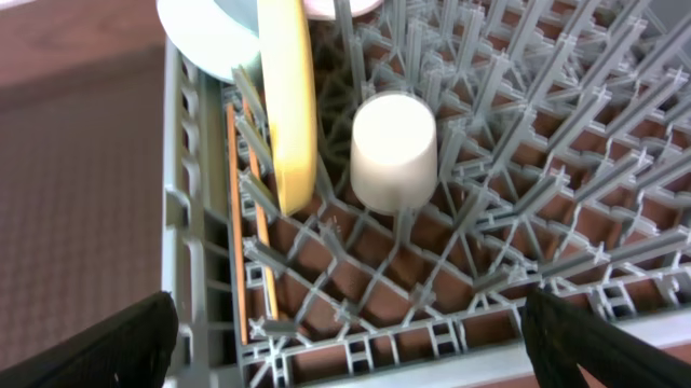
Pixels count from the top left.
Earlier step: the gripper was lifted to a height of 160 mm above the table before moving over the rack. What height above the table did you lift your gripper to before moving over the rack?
I lifted the gripper to 160 mm above the table.
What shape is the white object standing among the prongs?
It is a short cylinder with a rounded look.
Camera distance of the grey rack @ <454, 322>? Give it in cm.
~28.2 centimetres.
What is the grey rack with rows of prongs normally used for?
holding dishes while they dry
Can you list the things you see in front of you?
grey dish rack, yellow object, white cylinder, orange sticks, pale round dishes, brown surface
